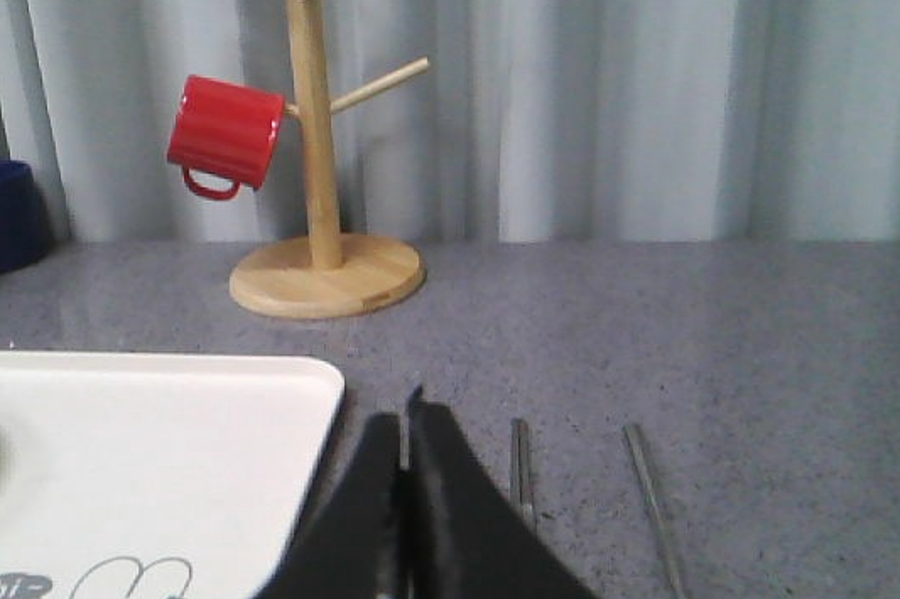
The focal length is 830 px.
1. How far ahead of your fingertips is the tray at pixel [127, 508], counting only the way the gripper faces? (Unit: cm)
22.8 cm
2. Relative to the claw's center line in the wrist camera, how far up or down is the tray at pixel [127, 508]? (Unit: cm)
down by 18.5 cm
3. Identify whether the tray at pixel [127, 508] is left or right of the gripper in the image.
left
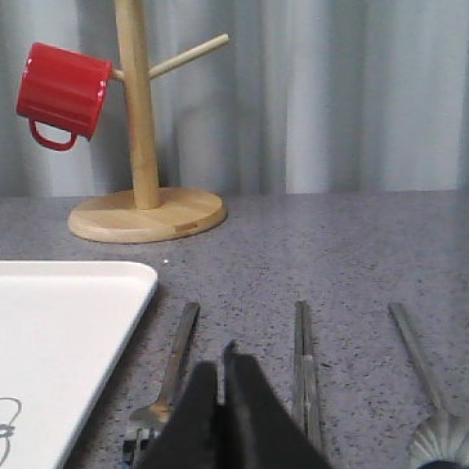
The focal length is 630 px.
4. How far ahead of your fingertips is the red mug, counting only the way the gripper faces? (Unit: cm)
42.9 cm
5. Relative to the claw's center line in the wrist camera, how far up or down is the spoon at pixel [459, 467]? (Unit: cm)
down by 10.3 cm
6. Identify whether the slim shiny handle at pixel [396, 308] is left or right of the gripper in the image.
right
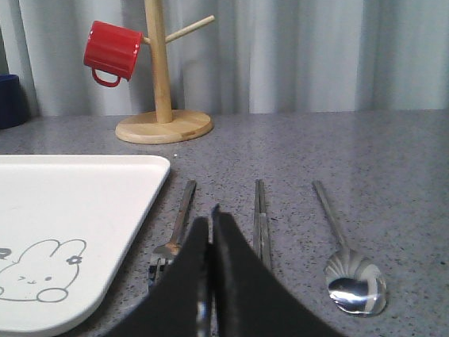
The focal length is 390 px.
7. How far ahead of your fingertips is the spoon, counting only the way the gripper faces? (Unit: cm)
10.5 cm
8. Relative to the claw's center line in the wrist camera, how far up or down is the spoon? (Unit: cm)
down by 10.2 cm
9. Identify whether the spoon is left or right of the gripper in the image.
right
